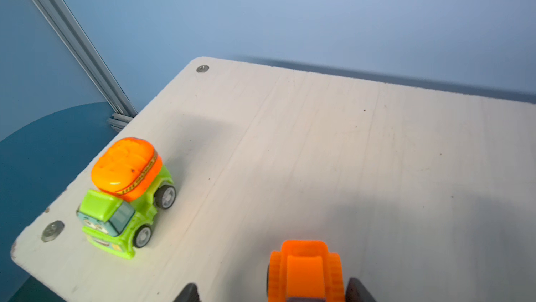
Need to align with the orange-and-green mixer truck at column 117, row 211: what's my horizontal and vertical correction (inches)? Reply in plain English. Before approaching the orange-and-green mixer truck at column 117, row 211, the arm must first move 2.6 inches left and 0.7 inches up.
How far must I push the gripper forward so the fingertips line up with the orange-and-green mixer truck at column 117, row 211 (inches)? Reply in plain English. The along-axis distance from the fingertips to the orange-and-green mixer truck at column 117, row 211 works out to 1.0 inches.
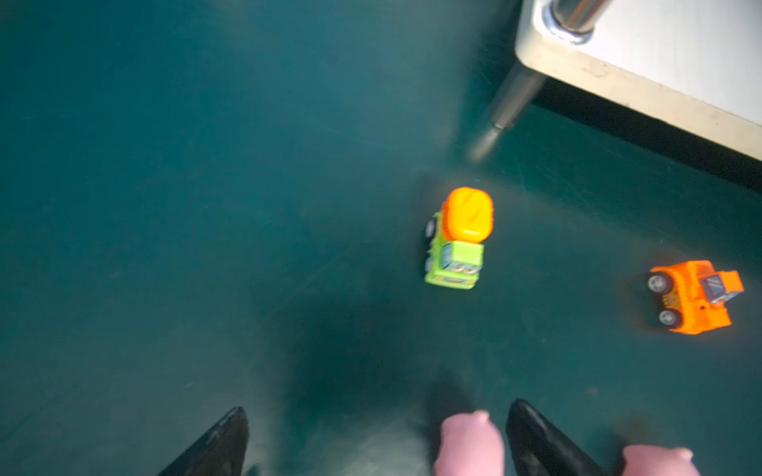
Need to align with the small pink plastic pig at column 472, row 448: what's my horizontal and vertical correction (inches)? Reply in plain English. Before approaching the small pink plastic pig at column 472, row 448, the arm must first move 1.9 inches right and 1.8 inches down.
How far must I push the gripper forward so the fingertips line up with the small orange plastic toy car at column 684, row 314 (inches)? Reply in plain English. The along-axis distance from the fingertips to the small orange plastic toy car at column 684, row 314 works out to 3.0 inches.
